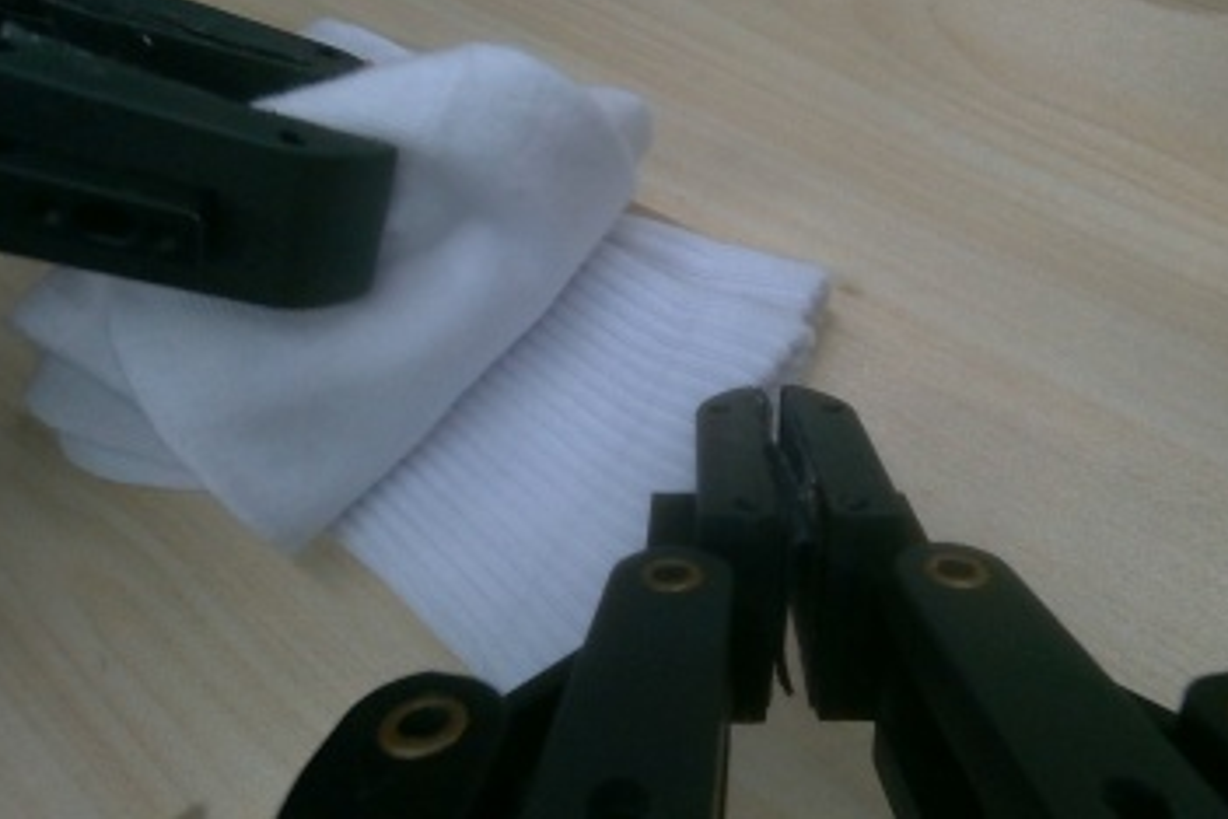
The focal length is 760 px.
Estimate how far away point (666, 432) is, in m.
0.107
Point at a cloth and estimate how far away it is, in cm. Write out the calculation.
Location: (537, 449)
Edge pixels: (255, 530), (611, 88)
Span in pixels = sqrt((611 - 255)^2 + (530 - 88)^2) = 568 px
True span: about 8.9 cm
Depth = focal length * true span / span in pixels = 760 * 8.9 / 568 = 11.9 cm
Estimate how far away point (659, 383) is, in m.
0.111
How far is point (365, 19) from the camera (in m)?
0.178
